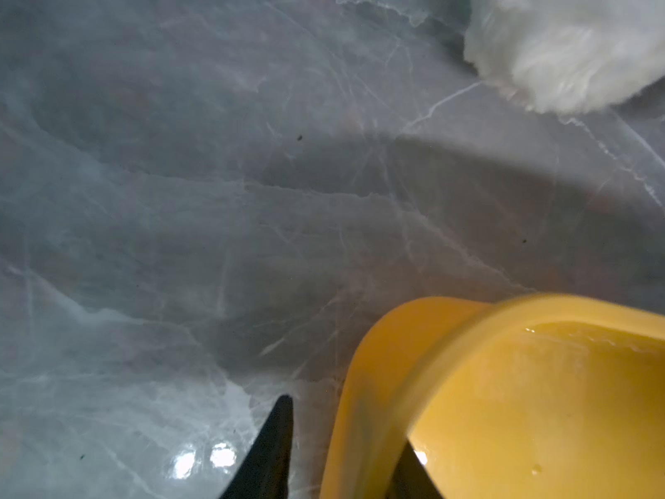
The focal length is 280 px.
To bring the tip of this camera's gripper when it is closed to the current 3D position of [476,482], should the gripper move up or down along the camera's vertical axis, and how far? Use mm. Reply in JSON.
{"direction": "down", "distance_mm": 53}

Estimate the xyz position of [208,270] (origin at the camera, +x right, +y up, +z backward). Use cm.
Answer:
(-5.1, -0.8, -11.6)

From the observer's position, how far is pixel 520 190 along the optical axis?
0.454 ft

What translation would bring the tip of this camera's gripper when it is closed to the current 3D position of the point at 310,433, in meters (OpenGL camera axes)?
(-0.011, -0.026, -0.029)

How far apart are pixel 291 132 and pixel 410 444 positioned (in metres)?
0.113

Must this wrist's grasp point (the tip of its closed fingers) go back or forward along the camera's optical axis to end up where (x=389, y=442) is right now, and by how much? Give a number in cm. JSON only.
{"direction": "back", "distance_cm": 2.6}

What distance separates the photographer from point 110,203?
0.110m

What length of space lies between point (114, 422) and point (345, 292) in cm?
10.4

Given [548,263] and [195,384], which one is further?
[548,263]

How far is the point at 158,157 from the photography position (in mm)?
112

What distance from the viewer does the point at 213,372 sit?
117 millimetres

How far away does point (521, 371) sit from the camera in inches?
5.20

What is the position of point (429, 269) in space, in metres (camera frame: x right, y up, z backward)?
(0.046, -0.009, -0.131)

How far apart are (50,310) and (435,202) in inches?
6.42

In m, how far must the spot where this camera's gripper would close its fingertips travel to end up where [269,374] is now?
0.038

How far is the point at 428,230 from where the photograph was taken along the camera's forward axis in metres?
0.131

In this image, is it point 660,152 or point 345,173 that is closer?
point 345,173

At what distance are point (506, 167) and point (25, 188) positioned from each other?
0.203 metres

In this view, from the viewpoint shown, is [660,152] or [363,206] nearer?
[363,206]

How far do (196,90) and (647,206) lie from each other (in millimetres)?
235

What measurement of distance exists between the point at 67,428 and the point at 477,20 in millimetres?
207

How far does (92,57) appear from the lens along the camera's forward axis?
108 mm

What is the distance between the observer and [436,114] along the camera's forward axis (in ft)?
0.427

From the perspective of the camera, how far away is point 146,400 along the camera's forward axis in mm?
113

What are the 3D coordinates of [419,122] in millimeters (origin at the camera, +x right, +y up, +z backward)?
(40, 55, -129)
